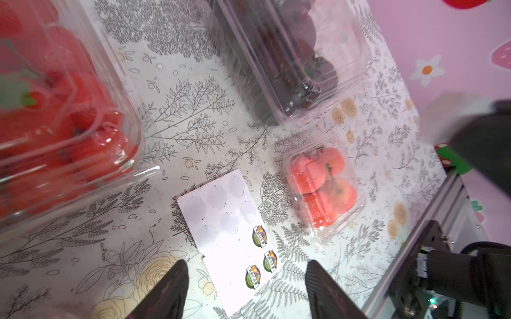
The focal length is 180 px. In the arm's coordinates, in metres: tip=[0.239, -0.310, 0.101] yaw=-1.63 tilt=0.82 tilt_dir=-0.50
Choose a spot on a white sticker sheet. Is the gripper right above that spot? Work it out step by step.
White sticker sheet: at (221, 221)
Spot straight below the gripper: (211, 243)
Offset right in the image ≈ 0.008 m
Offset up in the image ≈ 0.019 m
Image right, in the arm's axes = (cos(yaw), sin(yaw)) = (cos(-1.63), sin(-1.63)) = (-0.059, -0.998)
Image up, in the arm's axes = (-sin(yaw), cos(yaw)) = (0.998, -0.059)
Move = offset right × image right + offset up × image up = 0.008 × (-0.059, -0.998) + 0.019 × (0.998, -0.059) = (0.018, -0.009) m
New position = tip + move = (0.239, -0.310) + (0.018, -0.009) = (0.257, -0.319) m
Length of the move = √(0.018² + (-0.009)²) = 0.02012 m
Lined up (within 0.02 m)? 0.02012 ≥ 0.02, so no
